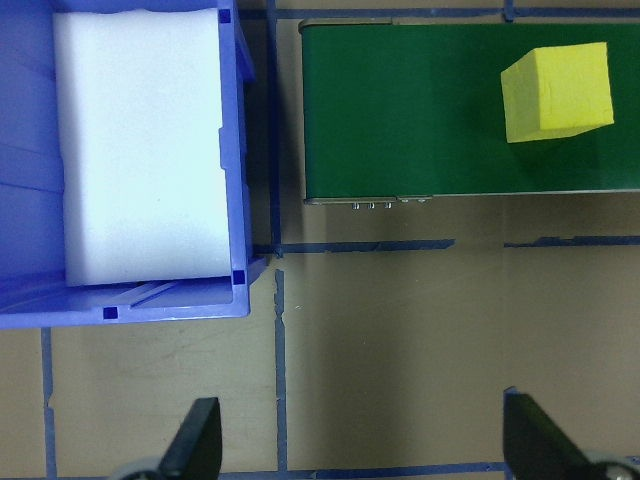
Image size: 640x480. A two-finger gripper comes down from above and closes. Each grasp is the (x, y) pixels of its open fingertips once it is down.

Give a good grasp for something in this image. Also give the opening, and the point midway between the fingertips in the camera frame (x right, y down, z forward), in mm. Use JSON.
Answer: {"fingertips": [[549, 42], [560, 153]], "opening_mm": 89, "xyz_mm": [185, -114, 370]}

